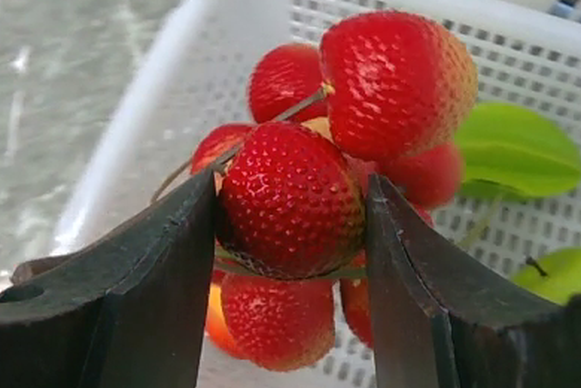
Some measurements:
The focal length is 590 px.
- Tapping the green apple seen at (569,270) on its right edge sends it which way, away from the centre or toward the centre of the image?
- toward the centre
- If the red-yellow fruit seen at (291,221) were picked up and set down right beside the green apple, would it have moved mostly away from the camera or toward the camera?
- away from the camera
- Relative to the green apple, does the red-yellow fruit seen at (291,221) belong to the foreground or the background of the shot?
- the foreground
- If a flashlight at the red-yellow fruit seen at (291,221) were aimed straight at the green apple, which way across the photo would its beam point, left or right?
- right
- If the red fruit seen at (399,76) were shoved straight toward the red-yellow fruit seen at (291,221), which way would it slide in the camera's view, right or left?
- left
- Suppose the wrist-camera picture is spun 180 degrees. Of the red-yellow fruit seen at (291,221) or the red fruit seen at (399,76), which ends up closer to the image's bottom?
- the red fruit
